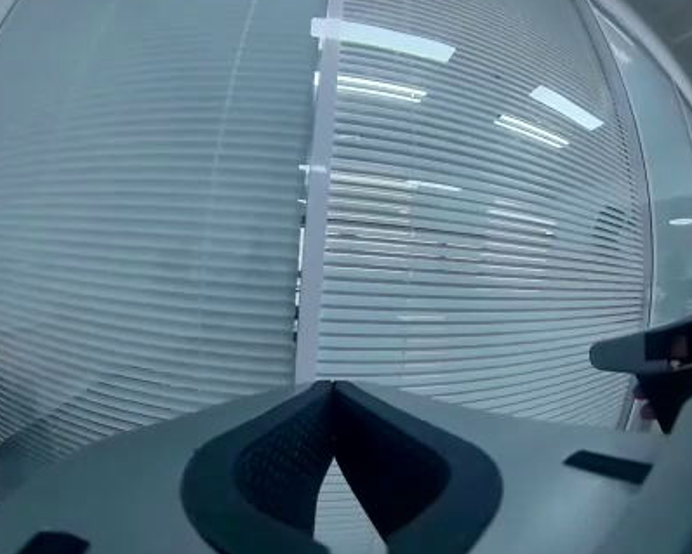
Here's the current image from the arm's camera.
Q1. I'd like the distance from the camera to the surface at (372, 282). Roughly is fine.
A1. 390 millimeters.

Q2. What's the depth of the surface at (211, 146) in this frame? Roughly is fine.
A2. 330 millimeters.

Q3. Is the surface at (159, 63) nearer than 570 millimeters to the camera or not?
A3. Yes.

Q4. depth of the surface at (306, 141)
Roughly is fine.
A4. 357 millimeters.

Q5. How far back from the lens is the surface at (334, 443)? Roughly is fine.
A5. 105 millimeters.

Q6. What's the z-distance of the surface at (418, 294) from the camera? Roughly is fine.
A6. 405 millimeters.

